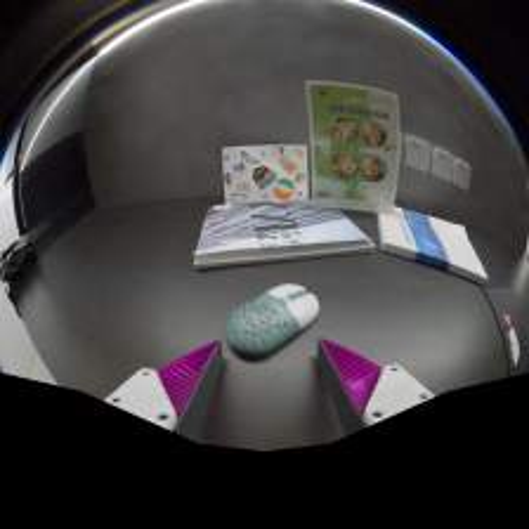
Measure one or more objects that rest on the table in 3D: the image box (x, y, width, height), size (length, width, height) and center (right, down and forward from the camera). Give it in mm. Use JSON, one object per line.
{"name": "green and white computer mouse", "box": [227, 283, 92, 76], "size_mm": [102, 56, 28], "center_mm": [9, 59, 212]}

